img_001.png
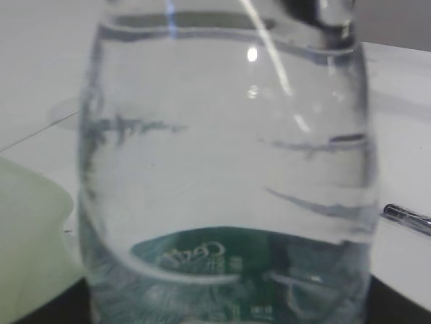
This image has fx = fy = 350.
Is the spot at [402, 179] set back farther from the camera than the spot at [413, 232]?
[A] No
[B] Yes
[B]

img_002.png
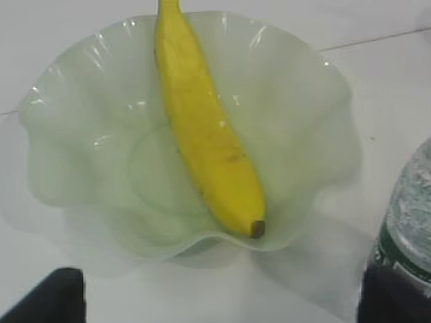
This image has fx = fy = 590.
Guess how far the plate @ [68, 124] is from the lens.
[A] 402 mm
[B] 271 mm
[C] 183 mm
[A]

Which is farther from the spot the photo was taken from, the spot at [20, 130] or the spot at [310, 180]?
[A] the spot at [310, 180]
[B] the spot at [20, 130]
[B]

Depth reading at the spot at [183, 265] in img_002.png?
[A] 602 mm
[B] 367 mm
[B]

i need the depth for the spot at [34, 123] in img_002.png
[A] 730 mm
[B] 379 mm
[B]

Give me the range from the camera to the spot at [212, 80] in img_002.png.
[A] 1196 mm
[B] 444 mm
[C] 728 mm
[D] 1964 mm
[B]

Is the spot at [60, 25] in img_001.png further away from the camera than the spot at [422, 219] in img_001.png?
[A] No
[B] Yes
[B]

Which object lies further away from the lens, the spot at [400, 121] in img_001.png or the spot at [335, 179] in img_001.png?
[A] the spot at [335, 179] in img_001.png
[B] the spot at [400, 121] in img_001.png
[B]

